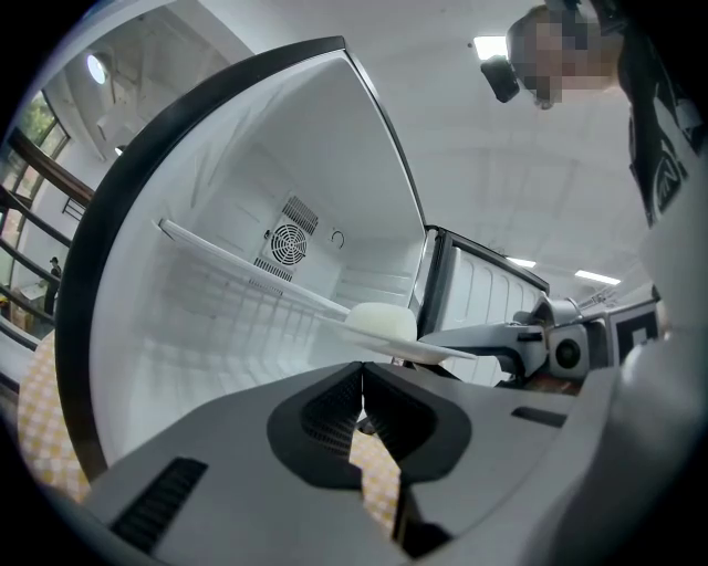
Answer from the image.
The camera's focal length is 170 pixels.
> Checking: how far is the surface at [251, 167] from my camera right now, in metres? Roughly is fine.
roughly 0.23m
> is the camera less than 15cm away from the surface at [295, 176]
no
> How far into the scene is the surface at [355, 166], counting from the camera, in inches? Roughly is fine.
roughly 10in
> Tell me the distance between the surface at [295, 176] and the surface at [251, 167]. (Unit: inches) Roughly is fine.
roughly 4in
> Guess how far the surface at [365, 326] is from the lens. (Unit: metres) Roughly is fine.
roughly 0.14m
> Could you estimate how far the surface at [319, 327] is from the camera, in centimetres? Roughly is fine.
roughly 42cm
